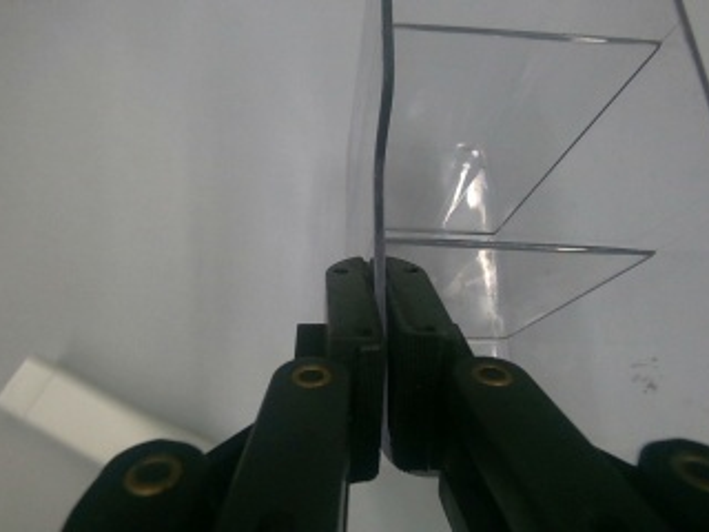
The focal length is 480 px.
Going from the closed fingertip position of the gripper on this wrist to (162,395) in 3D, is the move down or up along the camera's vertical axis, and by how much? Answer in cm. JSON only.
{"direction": "down", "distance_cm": 4.4}

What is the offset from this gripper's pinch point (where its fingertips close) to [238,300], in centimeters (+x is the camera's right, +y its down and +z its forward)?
(-4.9, 0.8, 8.7)

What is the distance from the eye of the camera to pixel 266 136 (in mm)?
225

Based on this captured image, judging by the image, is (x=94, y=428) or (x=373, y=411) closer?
(x=373, y=411)

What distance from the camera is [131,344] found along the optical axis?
185 mm

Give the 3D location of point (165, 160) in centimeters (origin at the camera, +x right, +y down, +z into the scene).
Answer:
(-8.6, -4.8, 21.1)

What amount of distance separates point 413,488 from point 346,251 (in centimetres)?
9.8

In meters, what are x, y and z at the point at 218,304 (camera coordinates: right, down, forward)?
(-0.057, 0.016, 0.197)

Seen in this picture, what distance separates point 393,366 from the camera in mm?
79

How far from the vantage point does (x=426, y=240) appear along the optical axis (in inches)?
8.67

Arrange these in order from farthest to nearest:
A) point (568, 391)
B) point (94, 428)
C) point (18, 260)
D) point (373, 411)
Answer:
point (568, 391) > point (18, 260) > point (94, 428) > point (373, 411)

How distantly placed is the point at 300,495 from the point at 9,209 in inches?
8.00

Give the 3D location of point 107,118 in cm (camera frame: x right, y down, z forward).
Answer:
(-11.3, -6.7, 21.1)

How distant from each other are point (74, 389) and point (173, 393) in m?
0.04

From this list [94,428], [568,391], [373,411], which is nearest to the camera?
[373,411]

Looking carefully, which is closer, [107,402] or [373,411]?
[373,411]

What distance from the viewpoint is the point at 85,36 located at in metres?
0.22

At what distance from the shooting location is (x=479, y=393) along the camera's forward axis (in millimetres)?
68

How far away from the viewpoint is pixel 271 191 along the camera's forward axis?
0.22m

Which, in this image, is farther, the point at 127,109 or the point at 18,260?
the point at 127,109

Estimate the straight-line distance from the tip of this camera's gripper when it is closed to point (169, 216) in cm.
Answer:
12.5

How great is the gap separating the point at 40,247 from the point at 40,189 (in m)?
0.03

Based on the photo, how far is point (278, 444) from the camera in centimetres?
5.7

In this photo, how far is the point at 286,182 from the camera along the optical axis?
22.0 cm

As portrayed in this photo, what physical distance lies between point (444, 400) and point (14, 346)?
176mm

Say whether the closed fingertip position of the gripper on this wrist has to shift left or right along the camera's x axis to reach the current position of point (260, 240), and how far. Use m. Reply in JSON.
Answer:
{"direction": "left", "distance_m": 0.042}

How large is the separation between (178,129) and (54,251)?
76mm
